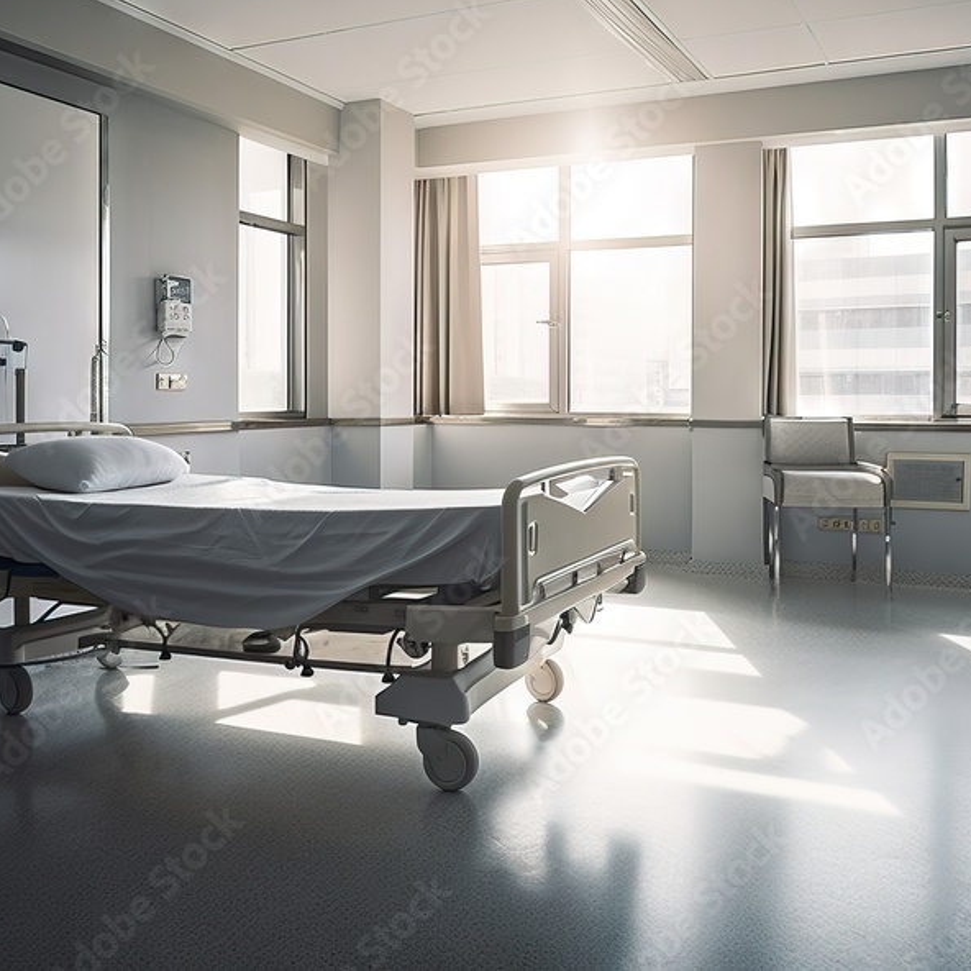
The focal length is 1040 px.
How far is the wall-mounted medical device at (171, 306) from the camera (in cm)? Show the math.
Edge pixels: (174, 275), (173, 338)
Real size ≈ 29.8 cm
Size in pixels = √((174 − 173)² + (338 − 275)²) = 63 px
Depth = focal length × real size / size in pixels = 1040 × 29.8 / 63 = 491.9 cm
